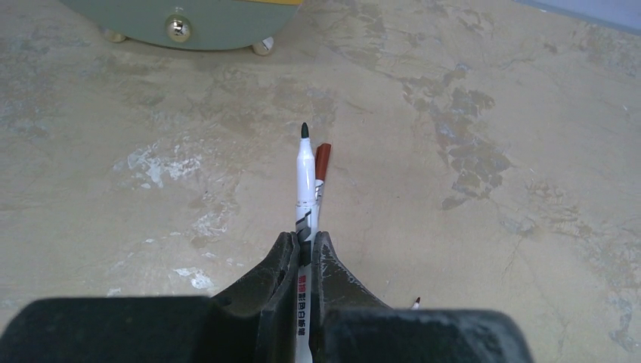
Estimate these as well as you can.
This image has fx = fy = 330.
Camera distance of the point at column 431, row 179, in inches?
~15 in
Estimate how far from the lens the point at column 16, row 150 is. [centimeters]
~30 cm
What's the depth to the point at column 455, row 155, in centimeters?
~39 cm
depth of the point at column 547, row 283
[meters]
~0.36 m
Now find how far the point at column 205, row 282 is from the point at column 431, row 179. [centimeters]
~26 cm
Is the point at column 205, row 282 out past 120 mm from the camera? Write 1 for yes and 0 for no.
1
